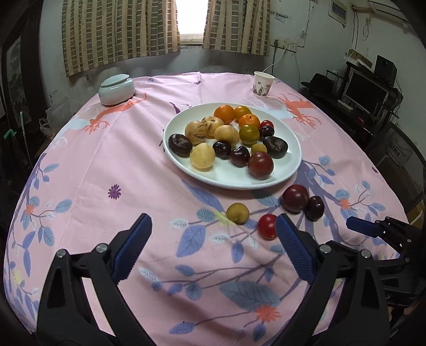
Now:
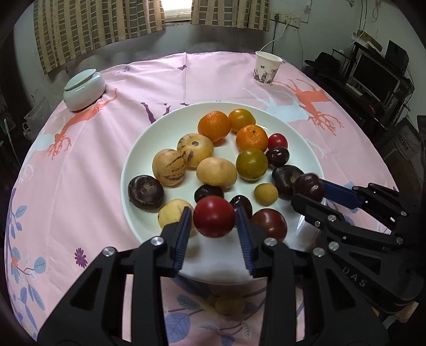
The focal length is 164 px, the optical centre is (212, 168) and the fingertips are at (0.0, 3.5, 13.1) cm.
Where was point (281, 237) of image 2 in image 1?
[269, 166]
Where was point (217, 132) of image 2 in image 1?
[226, 117]
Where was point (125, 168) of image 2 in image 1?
[164, 133]
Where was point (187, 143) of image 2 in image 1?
[208, 119]
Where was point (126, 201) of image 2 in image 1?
[168, 147]
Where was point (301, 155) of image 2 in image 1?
[285, 134]
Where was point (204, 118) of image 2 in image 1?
[218, 108]
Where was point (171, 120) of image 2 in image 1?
[195, 110]
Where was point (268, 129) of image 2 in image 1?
[261, 120]
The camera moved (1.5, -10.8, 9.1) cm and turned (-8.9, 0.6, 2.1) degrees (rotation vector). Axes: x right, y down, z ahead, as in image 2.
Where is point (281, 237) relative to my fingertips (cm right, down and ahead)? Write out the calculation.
Same point in image 1: (269, 166)
Lens distortion: too large to triangulate
Estimated depth ~ 13.9 cm
Right of the camera ~ 6.7 cm
Down from the camera ~ 6.6 cm
From the fingertips = (right, down, depth) - fingertips = (6.7, 6.6, 13.9) - (0.0, 3.5, 13.1) = (6.7, 3.1, 0.8) cm
Is that point where the fingertips would close? no
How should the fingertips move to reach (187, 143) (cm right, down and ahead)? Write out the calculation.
Same point in image 1: (208, 119)
Lens distortion: small
Corrected for the turn = (208, 119) rotated by (8.9, -0.6, -2.1) degrees = (204, 90)
Shift in y = 90 - 143 = -53 px
Pixels from centre = 90 - 168 = -78 px
Depth = (focal length * move down - pixels from centre * move ahead) / shift = (164 * (-10.8) - (-78) * 9.1) / (-53) = (-1771.2 - (-709.8)) / (-53) = -1061.4 / (-53) = 20.0 cm
Right of the camera ~ -3.1 cm
Down from the camera ~ -3.2 cm
From the fingertips = (right, down, depth) - fingertips = (-3.1, -3.2, 20.0) - (0.0, 3.5, 13.1) = (-3.1, -6.7, 6.9) cm
Is that point where the fingertips would close? no
